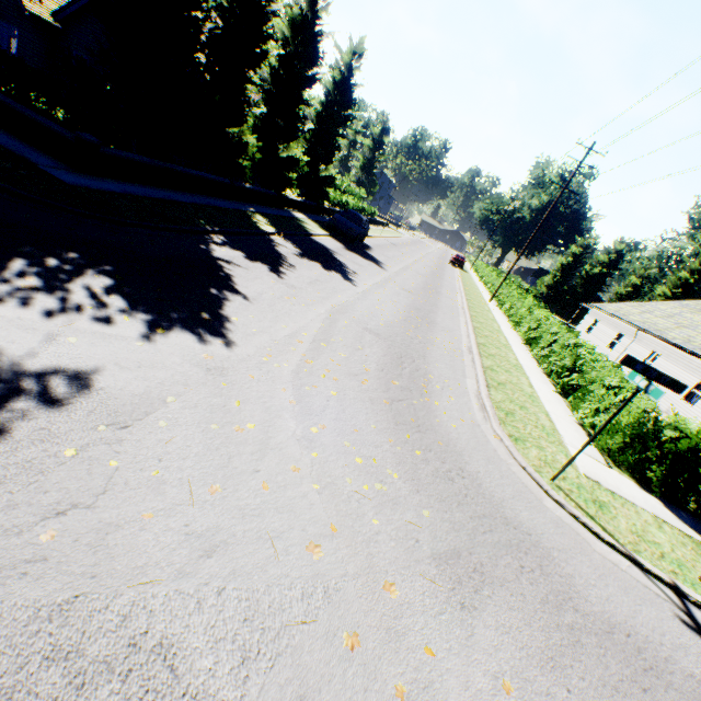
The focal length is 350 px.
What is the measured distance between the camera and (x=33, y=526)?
2436mm

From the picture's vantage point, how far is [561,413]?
33.3ft

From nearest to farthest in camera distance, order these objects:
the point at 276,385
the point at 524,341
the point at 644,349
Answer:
the point at 276,385 → the point at 524,341 → the point at 644,349

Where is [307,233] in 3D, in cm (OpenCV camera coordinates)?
(-212, -570, 1714)

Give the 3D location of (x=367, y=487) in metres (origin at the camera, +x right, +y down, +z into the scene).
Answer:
(0.20, 1.63, 4.16)

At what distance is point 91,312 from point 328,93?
2422 centimetres

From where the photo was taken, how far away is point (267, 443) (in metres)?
4.09

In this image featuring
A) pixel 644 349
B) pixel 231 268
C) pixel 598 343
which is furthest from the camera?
pixel 598 343

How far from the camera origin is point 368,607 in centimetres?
297

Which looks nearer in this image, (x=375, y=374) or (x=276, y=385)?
(x=276, y=385)

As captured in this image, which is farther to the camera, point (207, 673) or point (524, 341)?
point (524, 341)

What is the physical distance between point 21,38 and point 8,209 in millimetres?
22024

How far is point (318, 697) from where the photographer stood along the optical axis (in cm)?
232

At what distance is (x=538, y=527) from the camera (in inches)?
198

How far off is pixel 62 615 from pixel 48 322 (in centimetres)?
338

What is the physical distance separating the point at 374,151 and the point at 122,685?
73191mm

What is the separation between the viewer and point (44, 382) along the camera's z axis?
345 centimetres

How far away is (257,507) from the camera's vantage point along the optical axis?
3.32 metres

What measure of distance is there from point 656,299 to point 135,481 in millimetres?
69500

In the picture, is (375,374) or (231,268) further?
(231,268)

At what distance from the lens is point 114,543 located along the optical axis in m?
2.56

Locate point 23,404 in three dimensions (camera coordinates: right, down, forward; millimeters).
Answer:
(-2950, 489, 3162)

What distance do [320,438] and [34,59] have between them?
27.8m
